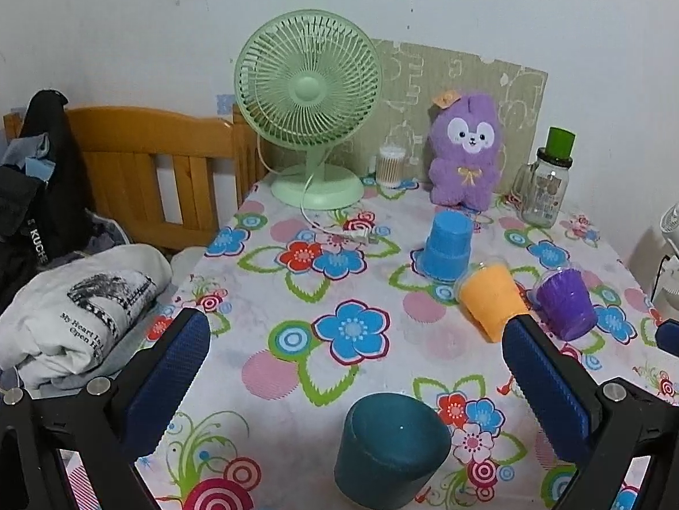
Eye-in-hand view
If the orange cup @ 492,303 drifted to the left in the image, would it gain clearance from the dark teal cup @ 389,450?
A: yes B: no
B
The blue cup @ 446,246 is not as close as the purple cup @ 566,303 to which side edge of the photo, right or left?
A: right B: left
A
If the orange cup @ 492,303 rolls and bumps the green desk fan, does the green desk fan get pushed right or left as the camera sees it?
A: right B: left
B
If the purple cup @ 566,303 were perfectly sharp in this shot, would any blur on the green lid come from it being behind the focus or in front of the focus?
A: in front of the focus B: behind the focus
B
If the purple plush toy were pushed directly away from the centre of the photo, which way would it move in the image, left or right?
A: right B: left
A
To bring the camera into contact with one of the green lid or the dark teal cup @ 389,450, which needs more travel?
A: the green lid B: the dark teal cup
A
